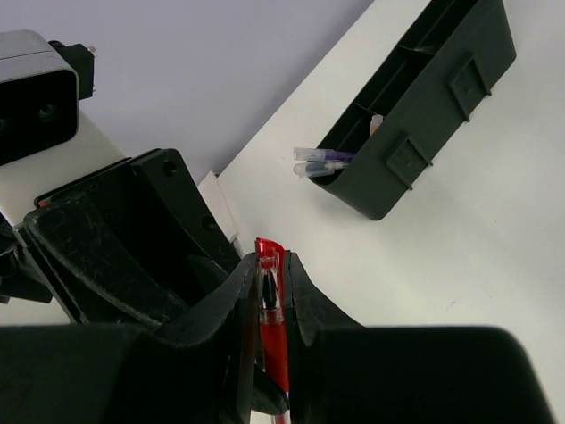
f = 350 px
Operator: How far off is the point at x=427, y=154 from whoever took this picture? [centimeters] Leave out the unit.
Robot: 36.9
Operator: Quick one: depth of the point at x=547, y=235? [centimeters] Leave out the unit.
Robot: 28.5
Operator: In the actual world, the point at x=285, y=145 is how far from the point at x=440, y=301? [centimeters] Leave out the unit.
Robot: 33.1
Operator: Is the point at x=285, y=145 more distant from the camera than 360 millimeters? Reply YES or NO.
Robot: YES
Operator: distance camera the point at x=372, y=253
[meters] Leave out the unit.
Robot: 0.385
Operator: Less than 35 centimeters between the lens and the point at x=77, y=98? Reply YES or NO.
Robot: YES
